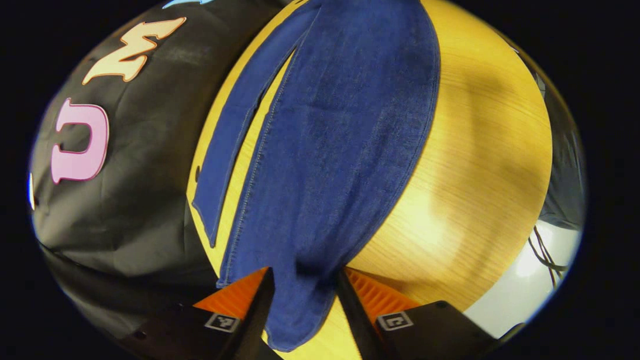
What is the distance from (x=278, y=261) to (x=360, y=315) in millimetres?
125

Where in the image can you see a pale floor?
(522,285)

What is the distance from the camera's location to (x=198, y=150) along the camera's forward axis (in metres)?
0.527

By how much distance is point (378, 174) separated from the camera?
12.9 cm

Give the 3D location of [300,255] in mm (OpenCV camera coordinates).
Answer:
(-17, 78, 158)

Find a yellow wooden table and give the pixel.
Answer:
(475, 156)

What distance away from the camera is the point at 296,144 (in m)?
0.184

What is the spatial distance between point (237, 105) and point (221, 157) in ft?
0.417

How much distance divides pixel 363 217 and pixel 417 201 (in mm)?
41

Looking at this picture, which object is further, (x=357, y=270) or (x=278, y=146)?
(x=278, y=146)

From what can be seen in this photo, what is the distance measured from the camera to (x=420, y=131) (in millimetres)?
113

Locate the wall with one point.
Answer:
[130,203]

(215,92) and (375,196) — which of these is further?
(215,92)

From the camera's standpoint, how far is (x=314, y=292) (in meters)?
0.142

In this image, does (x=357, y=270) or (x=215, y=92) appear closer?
(x=357, y=270)

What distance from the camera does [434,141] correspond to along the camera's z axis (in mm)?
107

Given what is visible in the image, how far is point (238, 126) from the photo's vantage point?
298 mm

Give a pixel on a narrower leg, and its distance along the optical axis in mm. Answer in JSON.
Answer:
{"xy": [236, 139], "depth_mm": 292}

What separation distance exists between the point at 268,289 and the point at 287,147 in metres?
0.154

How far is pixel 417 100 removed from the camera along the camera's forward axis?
11.3cm

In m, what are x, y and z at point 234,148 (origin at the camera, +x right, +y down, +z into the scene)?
(-0.143, -0.062, 0.288)
